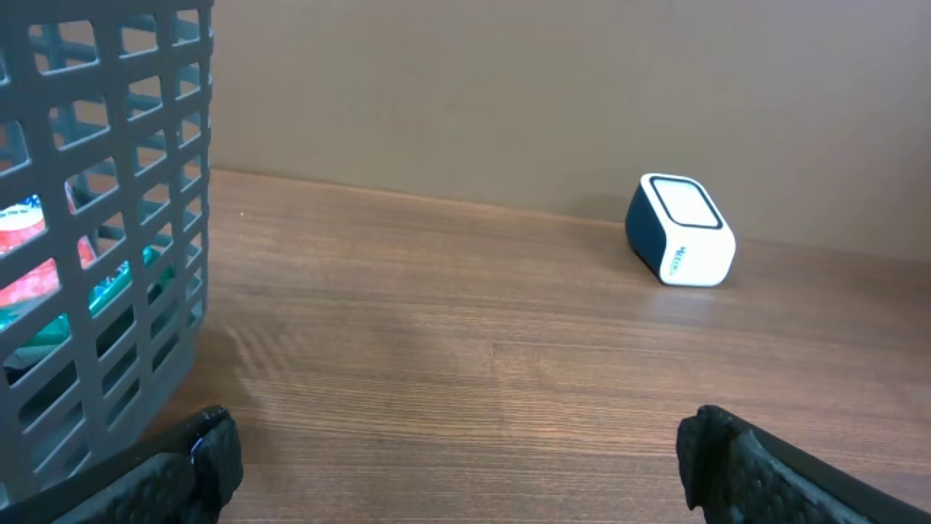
### Is 360mm more than the distance from the fingertips to the green packet?
yes

